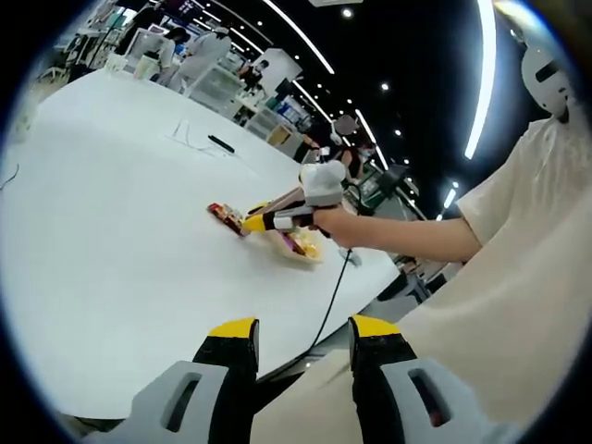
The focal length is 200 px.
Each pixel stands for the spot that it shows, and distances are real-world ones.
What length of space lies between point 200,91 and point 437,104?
10.700 ft

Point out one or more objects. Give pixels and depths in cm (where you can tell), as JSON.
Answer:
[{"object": "black cord", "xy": [333, 296]}, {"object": "packets", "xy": [222, 213], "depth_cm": 36.0}, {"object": "container", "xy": [304, 248], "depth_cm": 51.0}]

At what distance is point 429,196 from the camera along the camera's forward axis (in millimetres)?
4518

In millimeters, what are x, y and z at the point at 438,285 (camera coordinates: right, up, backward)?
(2434, -1034, -2716)

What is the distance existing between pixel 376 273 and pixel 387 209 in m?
4.87

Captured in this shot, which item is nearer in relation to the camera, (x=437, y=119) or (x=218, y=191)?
(x=218, y=191)

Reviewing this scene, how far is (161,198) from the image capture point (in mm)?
274

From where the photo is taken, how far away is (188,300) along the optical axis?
0.20 meters

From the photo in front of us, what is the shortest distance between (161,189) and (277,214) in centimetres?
22.7

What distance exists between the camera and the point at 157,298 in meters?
0.17

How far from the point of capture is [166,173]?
31.9 centimetres

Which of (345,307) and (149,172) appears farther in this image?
(345,307)

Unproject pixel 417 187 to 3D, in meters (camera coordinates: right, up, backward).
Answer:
(3.307, 1.112, -4.769)

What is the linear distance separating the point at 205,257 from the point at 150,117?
1.609 feet

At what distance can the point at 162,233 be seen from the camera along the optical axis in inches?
9.30

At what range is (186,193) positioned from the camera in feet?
1.10

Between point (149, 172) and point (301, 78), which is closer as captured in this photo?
point (149, 172)

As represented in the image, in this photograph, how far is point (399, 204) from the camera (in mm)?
5121
